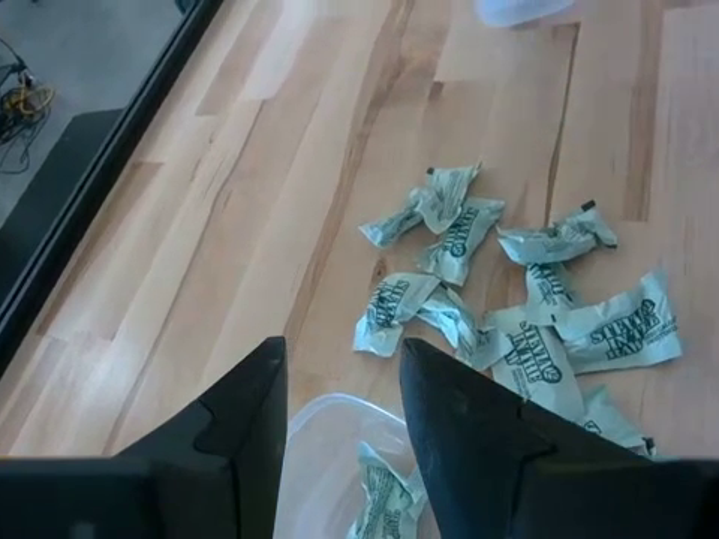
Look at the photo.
Say how far the tool tip is from the pale green paper sachet seen at column 620, row 334.
A. 94.8 cm B. 28.8 cm C. 15.9 cm D. 52.3 cm

C

